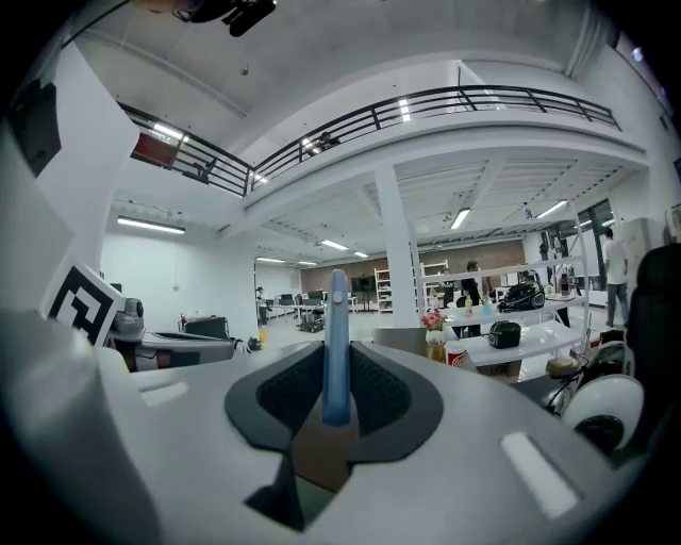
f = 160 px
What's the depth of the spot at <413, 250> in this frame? Somewhere near 134 centimeters.
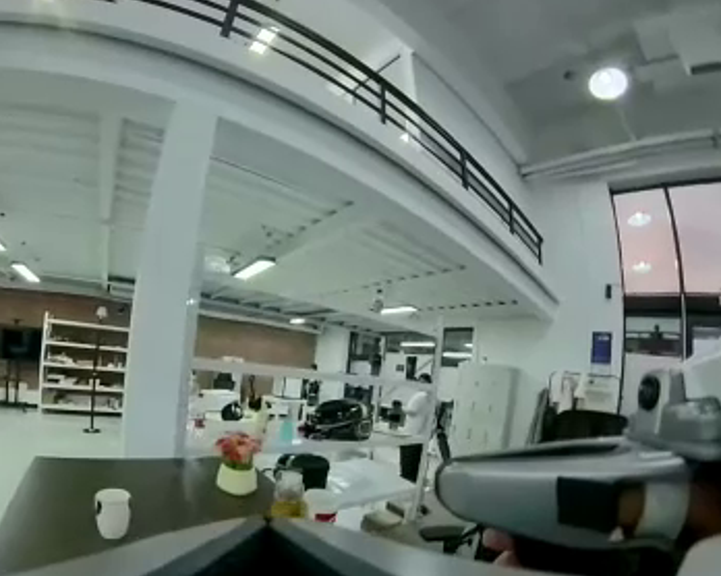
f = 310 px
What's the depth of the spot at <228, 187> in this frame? Somewhere near 240 centimeters.
